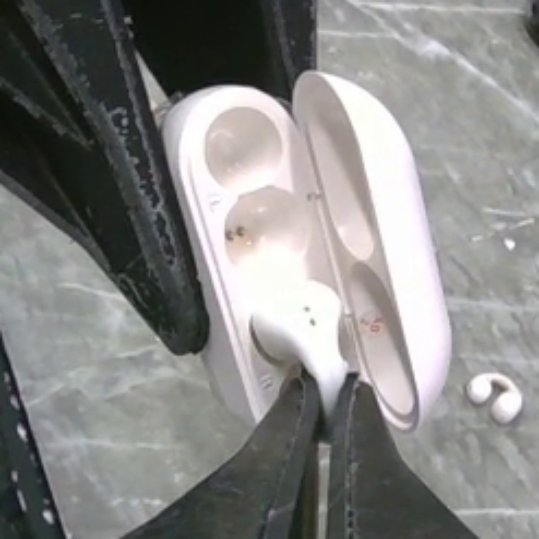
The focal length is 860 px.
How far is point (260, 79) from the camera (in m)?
0.156
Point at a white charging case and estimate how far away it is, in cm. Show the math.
Location: (302, 190)
Endpoints: (202, 278), (430, 237)
Size in pixels = sqrt((430 - 202)**2 + (278 - 237)**2) = 232 px
True size ~ 3.8 cm
Distance from the camera = focal length * true size / size in pixels = 860 * 3.8 / 232 = 14.1 cm
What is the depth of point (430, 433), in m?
0.417
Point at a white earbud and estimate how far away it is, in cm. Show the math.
Location: (295, 326)
Endpoints: (276, 300), (348, 372)
Size in pixels = sqrt((348 - 276)**2 + (372 - 300)**2) = 102 px
True size ~ 1.7 cm
Distance from the camera = focal length * true size / size in pixels = 860 * 1.7 / 102 = 14.3 cm
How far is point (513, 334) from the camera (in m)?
0.445
